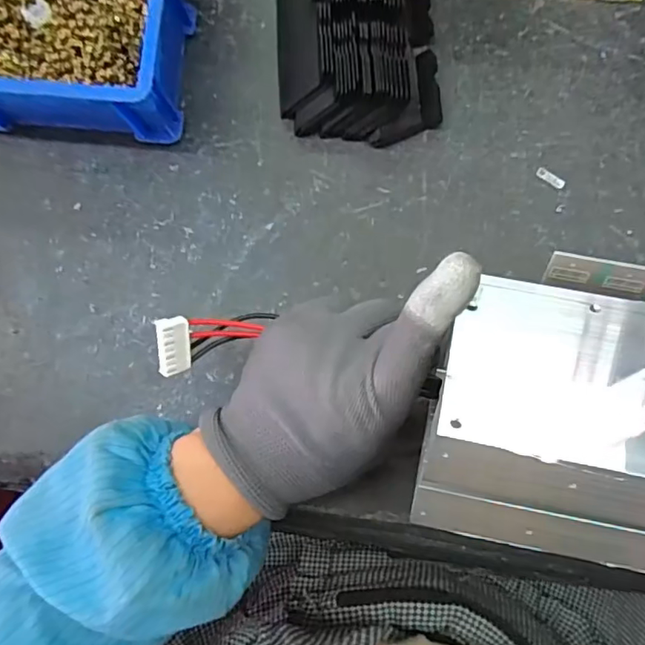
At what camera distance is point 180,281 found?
0.36m

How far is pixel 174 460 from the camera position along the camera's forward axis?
0.27 m

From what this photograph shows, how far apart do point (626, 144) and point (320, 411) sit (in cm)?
26.2

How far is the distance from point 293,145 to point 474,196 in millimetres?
120

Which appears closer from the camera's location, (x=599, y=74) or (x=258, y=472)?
(x=258, y=472)

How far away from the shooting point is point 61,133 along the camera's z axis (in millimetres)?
395

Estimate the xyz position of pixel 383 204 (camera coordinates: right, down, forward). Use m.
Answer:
(0.041, -0.072, 0.356)

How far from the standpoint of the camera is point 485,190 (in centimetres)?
34.8

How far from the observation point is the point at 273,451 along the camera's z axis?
0.831 ft

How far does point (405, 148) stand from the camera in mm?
361

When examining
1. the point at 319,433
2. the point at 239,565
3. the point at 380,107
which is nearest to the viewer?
the point at 319,433

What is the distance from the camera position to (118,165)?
1.262 feet

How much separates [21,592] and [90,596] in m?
0.04

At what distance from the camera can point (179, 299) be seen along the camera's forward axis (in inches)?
14.03

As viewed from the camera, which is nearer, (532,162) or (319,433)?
(319,433)

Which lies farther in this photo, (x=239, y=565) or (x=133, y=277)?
(x=133, y=277)

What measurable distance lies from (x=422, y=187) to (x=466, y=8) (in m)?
0.12

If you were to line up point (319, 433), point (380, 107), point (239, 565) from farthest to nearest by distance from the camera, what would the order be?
1. point (380, 107)
2. point (239, 565)
3. point (319, 433)

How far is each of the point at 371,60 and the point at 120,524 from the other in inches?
11.26

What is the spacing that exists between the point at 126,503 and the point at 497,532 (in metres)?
0.17

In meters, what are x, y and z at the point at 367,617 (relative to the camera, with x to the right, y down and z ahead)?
(0.032, 0.206, 0.356)

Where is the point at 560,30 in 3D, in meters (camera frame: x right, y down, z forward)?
(0.153, -0.183, 0.363)

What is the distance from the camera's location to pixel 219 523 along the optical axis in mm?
259
